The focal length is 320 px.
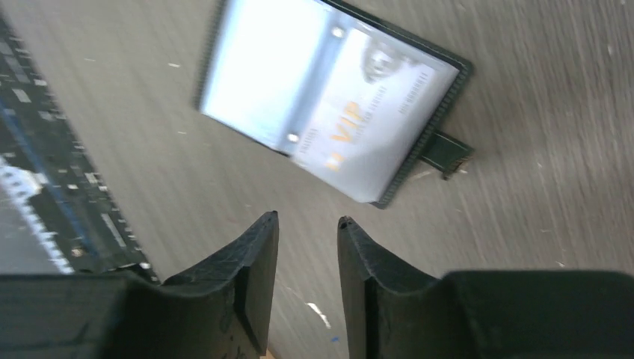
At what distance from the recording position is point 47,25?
0.823ft

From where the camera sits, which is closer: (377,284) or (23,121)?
(377,284)

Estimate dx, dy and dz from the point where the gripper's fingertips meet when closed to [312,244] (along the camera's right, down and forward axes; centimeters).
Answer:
(0.2, 2.9, 10.3)

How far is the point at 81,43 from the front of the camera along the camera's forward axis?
248mm

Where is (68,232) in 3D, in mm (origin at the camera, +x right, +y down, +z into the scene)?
(-251, 51, 329)

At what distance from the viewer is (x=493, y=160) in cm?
19.4

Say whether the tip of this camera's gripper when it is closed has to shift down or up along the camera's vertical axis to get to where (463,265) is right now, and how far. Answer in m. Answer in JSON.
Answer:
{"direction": "down", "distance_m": 0.038}

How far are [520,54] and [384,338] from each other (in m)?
0.178

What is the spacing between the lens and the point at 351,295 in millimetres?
106

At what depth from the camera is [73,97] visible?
269mm

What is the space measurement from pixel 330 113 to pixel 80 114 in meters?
0.223

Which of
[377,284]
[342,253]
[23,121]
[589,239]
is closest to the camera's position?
[377,284]

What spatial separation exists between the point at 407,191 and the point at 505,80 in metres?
0.085

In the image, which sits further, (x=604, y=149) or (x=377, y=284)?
(x=604, y=149)

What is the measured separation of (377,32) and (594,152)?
13.8 centimetres

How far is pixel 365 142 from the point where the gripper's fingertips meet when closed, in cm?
7.5

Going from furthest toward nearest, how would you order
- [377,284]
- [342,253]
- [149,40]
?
[149,40] > [342,253] > [377,284]

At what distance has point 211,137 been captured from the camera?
24.4 cm

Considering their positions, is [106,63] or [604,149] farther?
[106,63]

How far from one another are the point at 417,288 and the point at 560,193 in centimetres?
17.4

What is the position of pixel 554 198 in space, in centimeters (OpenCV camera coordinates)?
(14.5, 0.9, 19.2)

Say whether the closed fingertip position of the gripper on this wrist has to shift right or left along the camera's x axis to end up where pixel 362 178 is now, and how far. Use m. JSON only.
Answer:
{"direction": "right", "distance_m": 0.035}

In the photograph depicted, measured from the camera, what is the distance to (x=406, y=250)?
0.760 ft

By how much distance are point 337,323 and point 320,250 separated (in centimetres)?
7.1

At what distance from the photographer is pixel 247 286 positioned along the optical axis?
8.6 cm

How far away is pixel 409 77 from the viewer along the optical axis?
179mm

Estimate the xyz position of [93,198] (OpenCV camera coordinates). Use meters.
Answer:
(-0.209, 0.014, 0.305)
